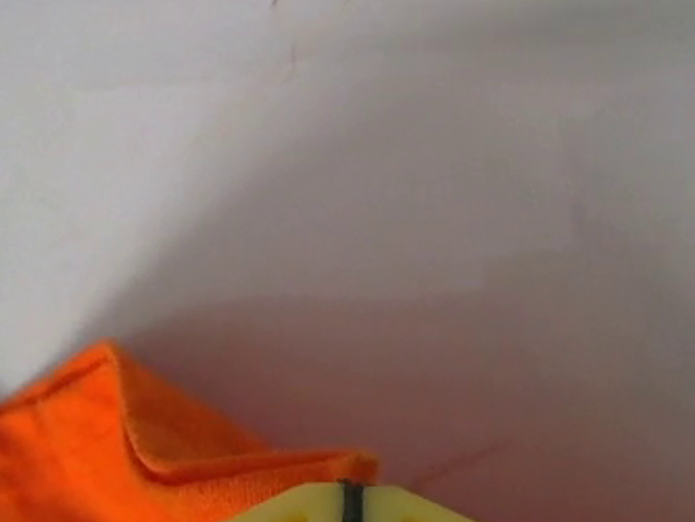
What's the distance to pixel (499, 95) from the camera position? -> 15cm, roughly.
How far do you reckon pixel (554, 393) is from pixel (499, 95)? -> Roughly 6cm in a straight line.
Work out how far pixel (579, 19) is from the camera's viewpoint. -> It's about 15cm away.
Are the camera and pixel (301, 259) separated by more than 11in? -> no
